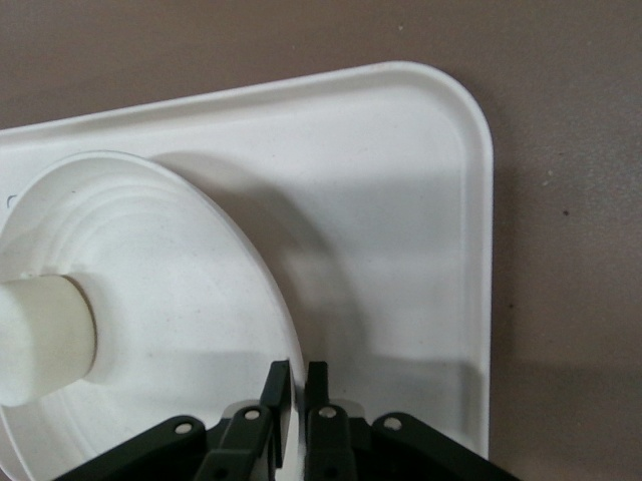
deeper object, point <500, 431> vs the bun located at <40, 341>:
The bun located at <40, 341>
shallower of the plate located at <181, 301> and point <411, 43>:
Point <411, 43>
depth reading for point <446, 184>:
13.6 cm
